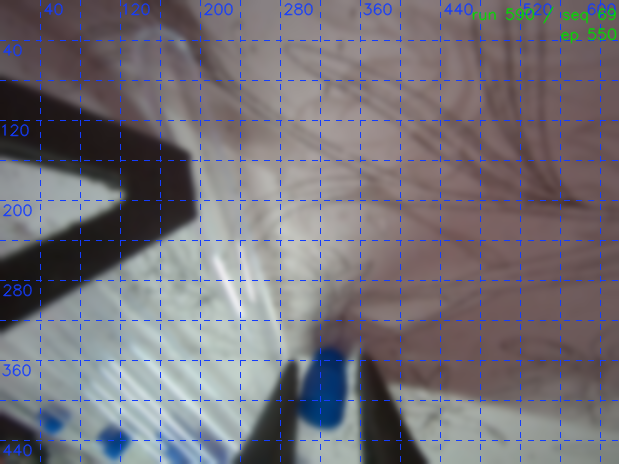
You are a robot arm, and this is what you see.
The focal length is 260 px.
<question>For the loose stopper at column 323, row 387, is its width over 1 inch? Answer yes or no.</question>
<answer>no</answer>
